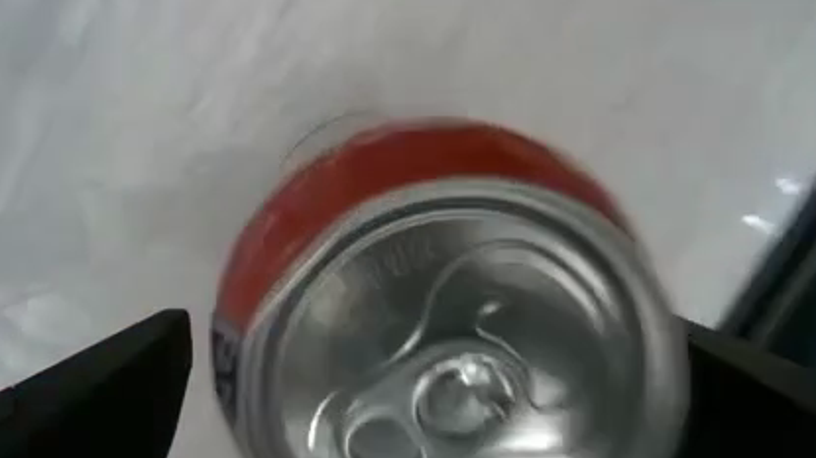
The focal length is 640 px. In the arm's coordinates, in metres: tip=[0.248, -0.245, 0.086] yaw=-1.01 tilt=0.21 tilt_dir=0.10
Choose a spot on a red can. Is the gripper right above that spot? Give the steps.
Red can: pixel (451, 386)
Spot straight below the gripper: (406, 335)
Error right in the image ≈ -0.003 m
Error up in the image ≈ 0.009 m, ignoring height (the point only appears below the landing spot because of the viewpoint)
Image right, in the arm's axes = (cos(yaw), sin(yaw)) = (cos(-1.01), sin(-1.01)) = (0.532, -0.847)
Image up, in the arm's axes = (-sin(yaw), cos(yaw)) = (0.847, 0.532)
Move = error right × image right + error up × image up = -0.003 × (0.532, -0.847) + 0.009 × (0.847, 0.532) = (0.006, 0.007) m
Target = tip + move = (0.248, -0.245) + (0.006, 0.007) = (0.254, -0.238) m
Distance to move = √(0.006² + 0.007²) = 0.009 m
Lined up (within 0.02 m)? 0.009 < 0.02, so yes
